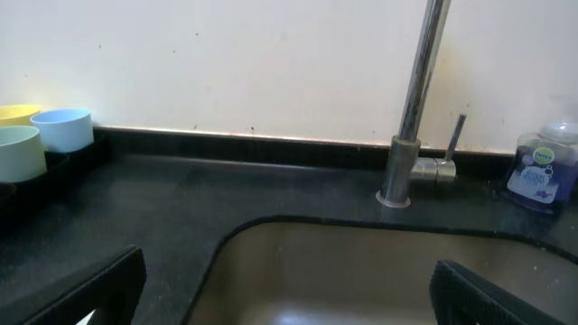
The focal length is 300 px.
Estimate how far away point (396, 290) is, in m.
0.317
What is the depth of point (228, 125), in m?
0.503
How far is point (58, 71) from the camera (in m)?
0.486
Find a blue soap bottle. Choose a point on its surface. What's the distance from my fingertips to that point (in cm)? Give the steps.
Where the fingertips would meet: pixel (288, 256), depth ~ 9.9 cm
Blue soap bottle: pixel (542, 167), depth ~ 42.3 cm
Ahead = object depth - fingertip depth = 42.3 - 9.9 = 32.4 cm
Right of the fingertips ~ 36.7 cm
Down from the fingertips ~ -2.8 cm
Total distance = sqrt(ahead**2 + right**2 + down**2) = sqrt(32.4**2 + 36.7**2 + (-2.8)**2) = 49.0 cm
